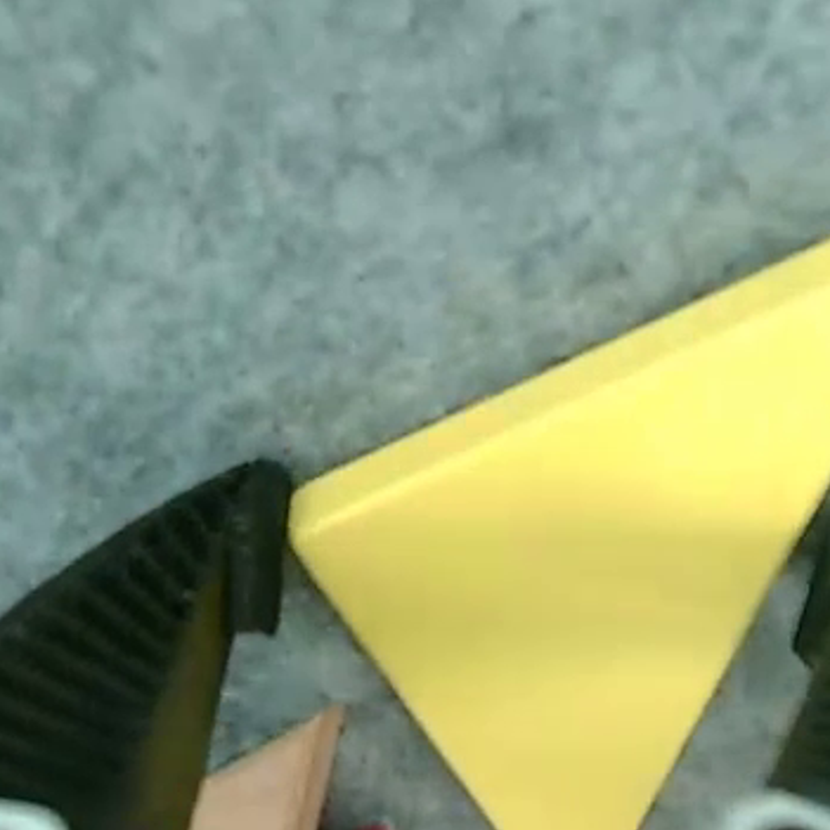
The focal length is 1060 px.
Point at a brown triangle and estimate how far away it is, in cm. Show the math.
Location: (258, 802)
Opposite edges: (223, 769), (324, 791)
Size in the image = √((324 − 223)² + (791 − 769)²) = 103 px
Real size ≈ 1.2 cm
Distance from the camera = focal length × real size ÷ size in the image = 1060 × 1.2 ÷ 103 = 12.3 cm
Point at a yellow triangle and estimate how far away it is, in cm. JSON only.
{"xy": [554, 563], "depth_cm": 10.6}
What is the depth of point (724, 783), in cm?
13.2
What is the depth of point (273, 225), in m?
0.103
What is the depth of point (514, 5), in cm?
9.4
